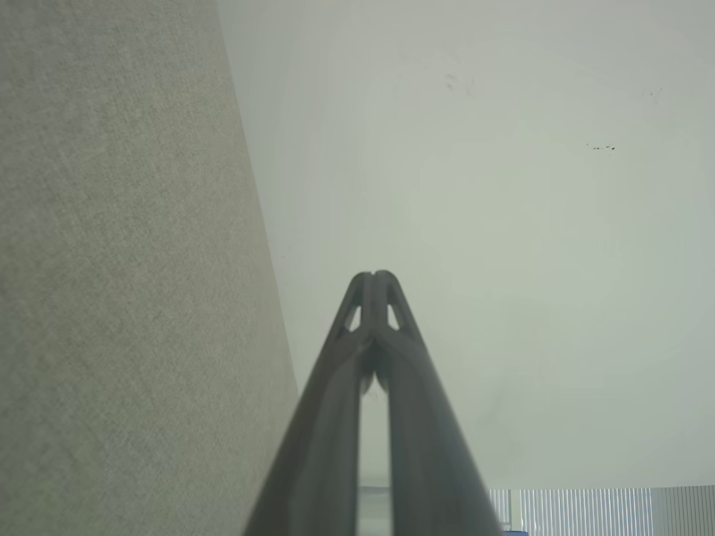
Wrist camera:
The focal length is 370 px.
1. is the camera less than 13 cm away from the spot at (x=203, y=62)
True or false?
False
